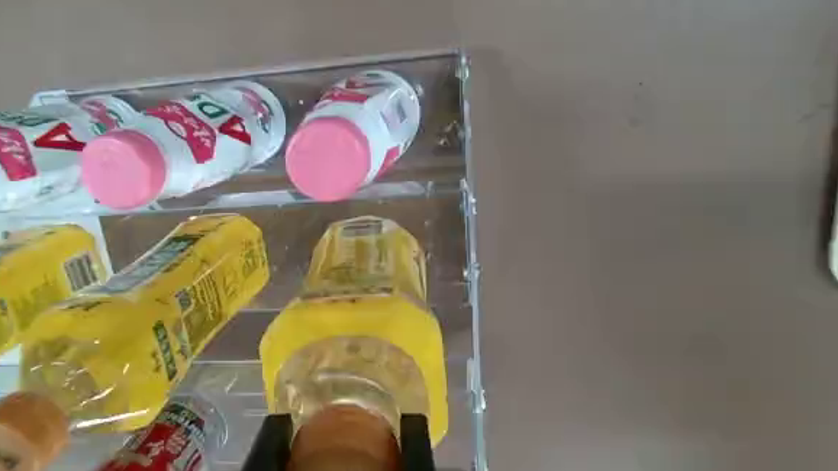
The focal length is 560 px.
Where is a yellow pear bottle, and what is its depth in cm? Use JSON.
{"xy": [351, 355], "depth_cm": 16.4}
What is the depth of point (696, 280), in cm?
45.8
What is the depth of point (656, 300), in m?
0.469
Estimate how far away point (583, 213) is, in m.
0.455
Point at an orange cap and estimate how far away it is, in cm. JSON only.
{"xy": [344, 464], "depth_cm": 13.1}
